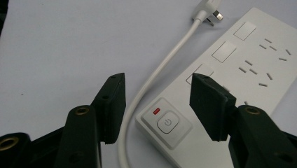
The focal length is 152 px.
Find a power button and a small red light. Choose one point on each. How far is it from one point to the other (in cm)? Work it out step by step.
Power button: pixel (168, 122), depth: about 12.9 cm
Small red light: pixel (156, 111), depth: about 13.4 cm
Gap in the image plane: about 1.3 cm
Depth gap = 13.4 - 12.9 = 0.5 cm
Distance = sqrt(gap in the image plane^2 + depth gap^2) = sqrt(1.3^2 + 0.5^2) = 1.4 cm
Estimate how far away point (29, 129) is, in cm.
15.3
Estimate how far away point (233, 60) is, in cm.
16.0
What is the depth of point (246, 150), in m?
0.064
